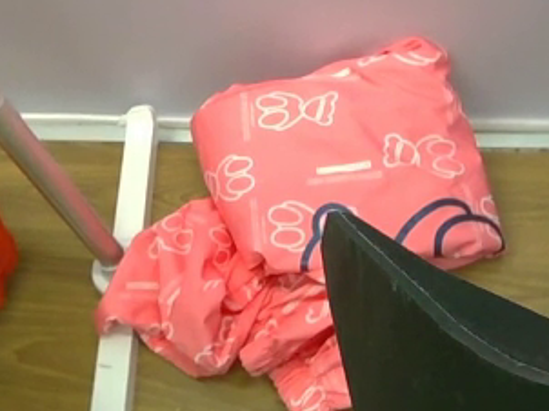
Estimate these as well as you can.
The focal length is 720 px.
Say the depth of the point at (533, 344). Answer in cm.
8.5 centimeters.
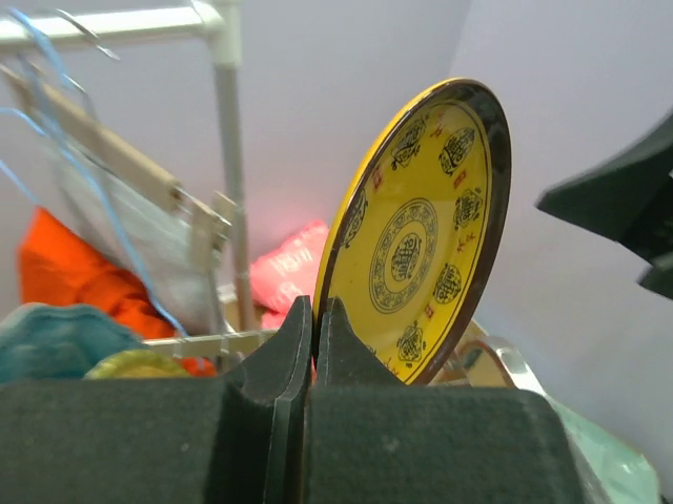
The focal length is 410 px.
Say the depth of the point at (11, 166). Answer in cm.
48.6 centimeters.
